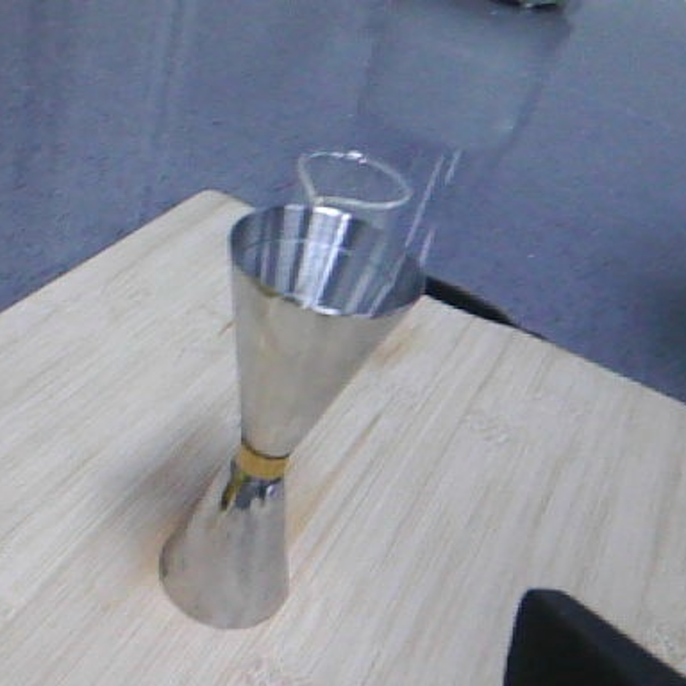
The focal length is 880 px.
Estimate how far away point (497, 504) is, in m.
0.33
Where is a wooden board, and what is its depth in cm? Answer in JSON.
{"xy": [24, 468], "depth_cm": 29.4}
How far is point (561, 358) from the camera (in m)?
0.41
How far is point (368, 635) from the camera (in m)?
0.27
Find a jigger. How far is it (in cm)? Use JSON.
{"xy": [306, 249], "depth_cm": 22.7}
